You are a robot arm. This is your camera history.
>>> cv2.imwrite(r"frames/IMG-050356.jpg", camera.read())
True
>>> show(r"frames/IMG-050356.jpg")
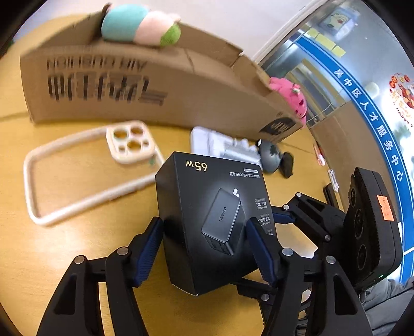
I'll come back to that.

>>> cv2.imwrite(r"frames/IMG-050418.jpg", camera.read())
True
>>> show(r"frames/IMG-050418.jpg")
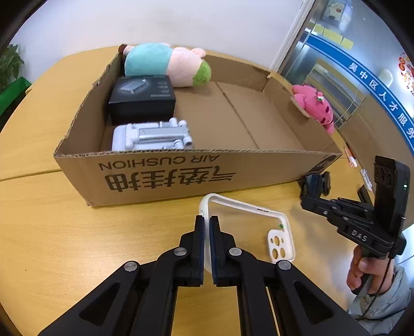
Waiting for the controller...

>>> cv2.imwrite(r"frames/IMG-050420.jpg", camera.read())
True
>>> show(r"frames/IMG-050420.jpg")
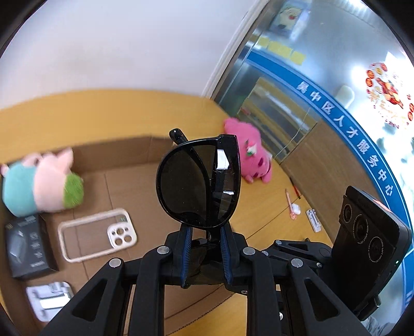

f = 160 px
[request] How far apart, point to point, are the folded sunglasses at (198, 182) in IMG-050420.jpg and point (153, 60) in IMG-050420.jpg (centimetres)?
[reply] 77.8 centimetres
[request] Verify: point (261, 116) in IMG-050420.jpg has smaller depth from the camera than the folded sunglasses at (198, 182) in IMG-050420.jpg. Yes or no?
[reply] no
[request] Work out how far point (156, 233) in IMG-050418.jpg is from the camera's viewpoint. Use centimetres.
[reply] 16.3 centimetres
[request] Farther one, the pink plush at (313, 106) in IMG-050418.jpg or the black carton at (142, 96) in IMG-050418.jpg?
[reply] the pink plush
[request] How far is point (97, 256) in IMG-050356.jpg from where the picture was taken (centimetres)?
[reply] 9.8 centimetres
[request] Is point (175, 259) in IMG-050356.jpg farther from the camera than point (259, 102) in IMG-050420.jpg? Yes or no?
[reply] no
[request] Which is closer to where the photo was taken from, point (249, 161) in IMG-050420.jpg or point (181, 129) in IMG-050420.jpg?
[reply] point (249, 161) in IMG-050420.jpg
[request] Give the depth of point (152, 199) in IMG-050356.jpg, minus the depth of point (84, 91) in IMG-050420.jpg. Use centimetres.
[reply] -33.0 centimetres
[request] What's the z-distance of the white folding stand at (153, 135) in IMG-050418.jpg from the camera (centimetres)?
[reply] 19.3 centimetres
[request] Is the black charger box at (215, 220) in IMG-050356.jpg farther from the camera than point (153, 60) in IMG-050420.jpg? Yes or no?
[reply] no
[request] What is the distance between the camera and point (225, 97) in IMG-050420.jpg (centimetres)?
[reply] 96.9 centimetres
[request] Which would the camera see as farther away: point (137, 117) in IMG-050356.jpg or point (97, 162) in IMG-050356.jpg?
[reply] point (137, 117) in IMG-050356.jpg
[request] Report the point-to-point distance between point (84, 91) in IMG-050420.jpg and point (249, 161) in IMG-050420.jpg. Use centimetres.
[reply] 75.7 centimetres
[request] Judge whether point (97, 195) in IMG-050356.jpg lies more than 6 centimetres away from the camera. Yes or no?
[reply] yes
